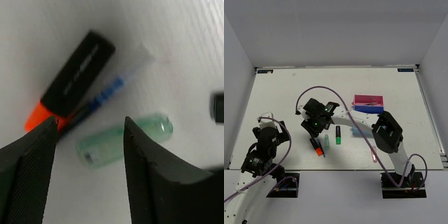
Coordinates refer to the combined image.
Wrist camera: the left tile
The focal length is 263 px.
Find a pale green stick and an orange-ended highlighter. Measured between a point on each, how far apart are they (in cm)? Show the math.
Pale green stick: pixel (106, 145), depth ≈ 23.1 cm
Orange-ended highlighter: pixel (70, 81), depth ≈ 20.1 cm
Offset across the image ≈ 6.2 cm
Depth offset = 23.1 − 20.1 = 3.0 cm
Straight-line distance = √(offset across the image² + depth offset²) = √(6.2² + 3.0²) = 6.9 cm
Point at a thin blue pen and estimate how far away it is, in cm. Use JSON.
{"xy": [103, 96], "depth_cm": 21.0}
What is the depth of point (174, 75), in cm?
19.7
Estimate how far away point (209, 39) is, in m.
0.183
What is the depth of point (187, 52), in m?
0.189
